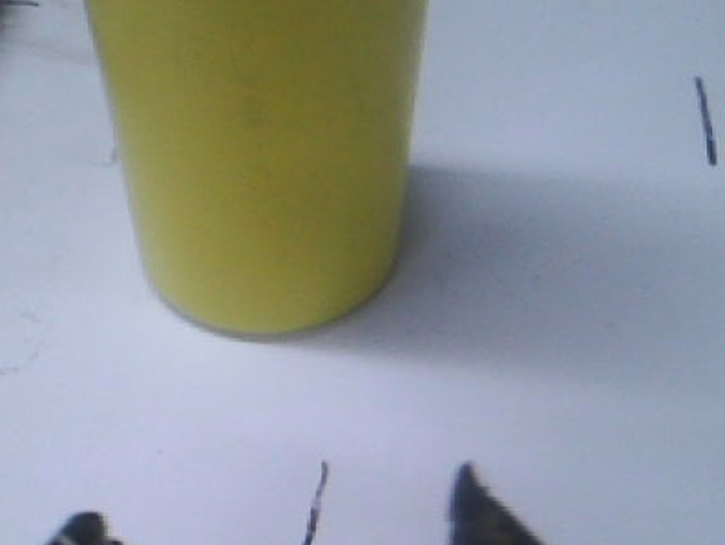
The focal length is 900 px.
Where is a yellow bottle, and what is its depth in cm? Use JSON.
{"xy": [258, 30], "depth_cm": 14.3}
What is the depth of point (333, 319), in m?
0.199
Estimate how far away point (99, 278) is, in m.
0.213
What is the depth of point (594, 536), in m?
0.166
